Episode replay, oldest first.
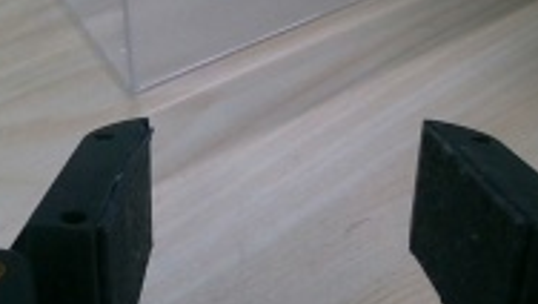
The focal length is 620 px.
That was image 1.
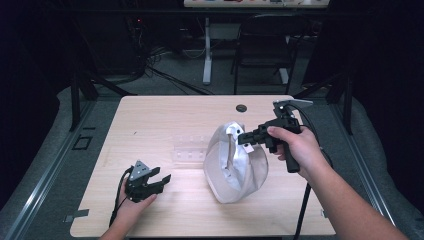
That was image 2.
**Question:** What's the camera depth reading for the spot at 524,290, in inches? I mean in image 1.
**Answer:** 3.1 inches.

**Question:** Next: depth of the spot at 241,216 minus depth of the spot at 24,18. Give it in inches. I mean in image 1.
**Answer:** -1.5 inches.

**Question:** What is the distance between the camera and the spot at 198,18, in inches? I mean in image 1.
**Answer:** 7.1 inches.

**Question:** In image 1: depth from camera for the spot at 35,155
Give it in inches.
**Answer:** 6.7 inches.

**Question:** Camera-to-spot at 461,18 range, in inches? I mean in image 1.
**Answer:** 8.9 inches.

